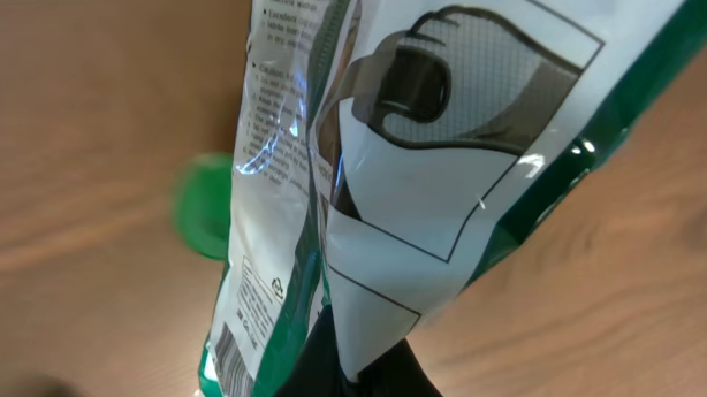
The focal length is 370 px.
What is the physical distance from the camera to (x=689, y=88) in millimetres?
336

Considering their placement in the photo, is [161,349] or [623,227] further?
[623,227]

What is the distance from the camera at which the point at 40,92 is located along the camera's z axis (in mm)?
285

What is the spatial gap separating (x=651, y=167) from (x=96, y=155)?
0.47 m

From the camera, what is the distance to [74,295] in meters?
0.29

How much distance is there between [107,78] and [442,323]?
339mm

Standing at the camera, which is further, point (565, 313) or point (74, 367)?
point (565, 313)

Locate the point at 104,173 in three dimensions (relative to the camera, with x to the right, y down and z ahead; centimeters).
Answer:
(-19.7, -2.0, 29.1)

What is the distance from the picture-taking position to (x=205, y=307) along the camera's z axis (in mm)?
302

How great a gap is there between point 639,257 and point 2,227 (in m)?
0.54

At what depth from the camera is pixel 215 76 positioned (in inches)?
11.69

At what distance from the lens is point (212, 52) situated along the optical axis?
29.6 cm

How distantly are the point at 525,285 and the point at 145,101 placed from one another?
35.2cm

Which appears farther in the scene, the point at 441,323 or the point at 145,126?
the point at 441,323

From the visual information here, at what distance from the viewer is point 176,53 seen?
0.29 m

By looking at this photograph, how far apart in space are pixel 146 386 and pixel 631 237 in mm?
436

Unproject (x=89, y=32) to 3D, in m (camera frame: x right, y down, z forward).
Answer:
(-0.206, -0.129, 0.287)

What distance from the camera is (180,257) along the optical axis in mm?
299

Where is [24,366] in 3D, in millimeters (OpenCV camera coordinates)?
(-261, 133, 291)

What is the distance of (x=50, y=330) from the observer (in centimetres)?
29.2

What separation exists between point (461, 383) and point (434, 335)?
5.1 cm
